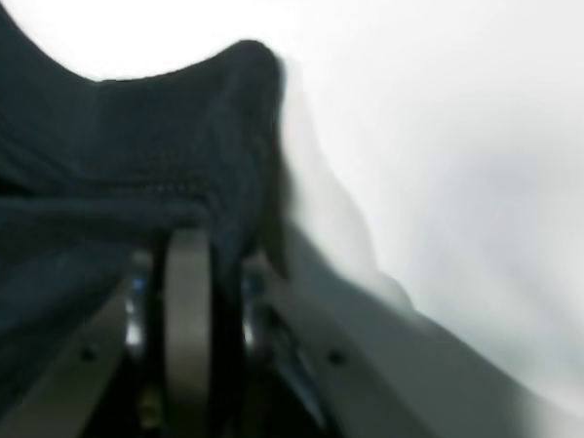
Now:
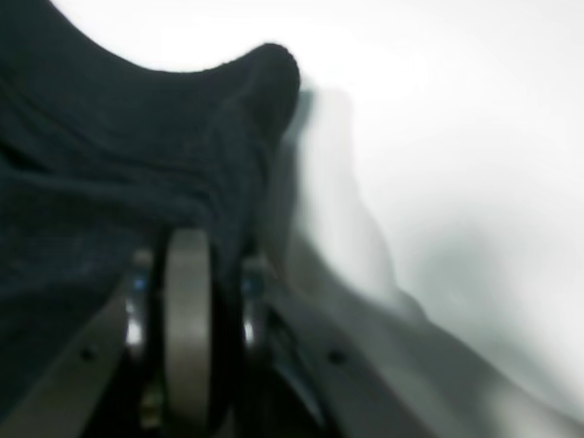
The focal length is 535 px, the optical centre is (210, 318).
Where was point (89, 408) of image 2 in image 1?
on the gripper
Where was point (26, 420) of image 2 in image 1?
on the gripper
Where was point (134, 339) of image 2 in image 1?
on the gripper
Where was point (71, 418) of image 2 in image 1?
on the gripper
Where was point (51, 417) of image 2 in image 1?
on the gripper
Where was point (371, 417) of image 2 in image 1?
on the gripper
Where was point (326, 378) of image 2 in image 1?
on the gripper
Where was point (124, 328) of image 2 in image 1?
on the gripper
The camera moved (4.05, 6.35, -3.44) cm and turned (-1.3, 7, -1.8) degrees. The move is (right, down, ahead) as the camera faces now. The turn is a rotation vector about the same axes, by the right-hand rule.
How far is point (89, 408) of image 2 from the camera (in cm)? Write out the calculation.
In image 1: it moves with the camera, so can't triangulate
Estimated depth ≈ 7.5 cm
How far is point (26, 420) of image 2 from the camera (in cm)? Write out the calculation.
In image 1: it moves with the camera, so can't triangulate
Estimated depth ≈ 7.3 cm
